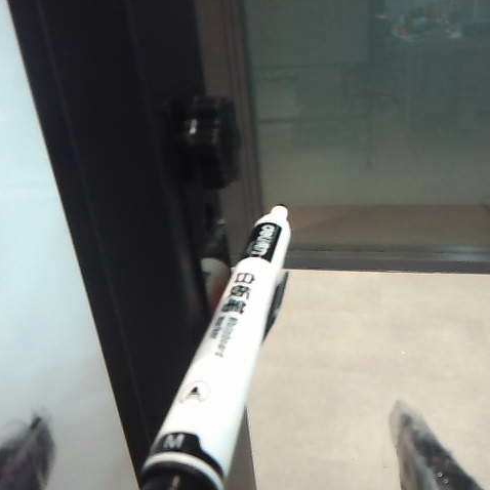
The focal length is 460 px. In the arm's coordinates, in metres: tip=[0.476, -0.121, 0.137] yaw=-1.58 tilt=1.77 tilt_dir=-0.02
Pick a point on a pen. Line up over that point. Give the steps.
Pen: pixel (230, 362)
Spot straight below the gripper: (223, 433)
Gap right in the image ≈ 0.000 m
Gap up in the image ≈ 0.020 m
Image right, in the arm's axes = (cos(yaw), sin(yaw)) = (cos(-1.58), sin(-1.58)) = (-0.009, -1.000)
Image up, in the arm's axes = (-sin(yaw), cos(yaw)) = (1.000, -0.009)
Move = gap right * image right + gap up * image up = 0.000 * (-0.009, -1.000) + 0.020 * (1.000, -0.009) = (0.020, 0.000) m
Target = tip + move = (0.476, -0.121) + (0.020, 0.000) = (0.496, -0.121) m
Distance to move = sqrt(0.020^2 + 0.000^2) = 0.02000 m
Already lined up (within 0.02 m)? 0.02000 >= 0.02, so no
